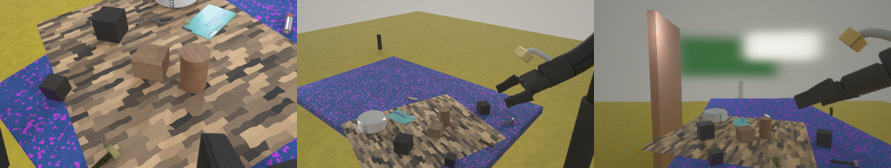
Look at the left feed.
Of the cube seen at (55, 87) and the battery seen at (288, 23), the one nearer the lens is the cube.
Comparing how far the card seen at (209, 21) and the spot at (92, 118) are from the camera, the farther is the card seen at (209, 21).
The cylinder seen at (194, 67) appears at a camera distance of 10.0 in.
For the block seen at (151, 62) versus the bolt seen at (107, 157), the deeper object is the block.
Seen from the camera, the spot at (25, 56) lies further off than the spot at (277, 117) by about 54.6 in.
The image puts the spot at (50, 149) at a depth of 10.0 in.
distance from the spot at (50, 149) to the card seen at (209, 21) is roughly 11.9 in
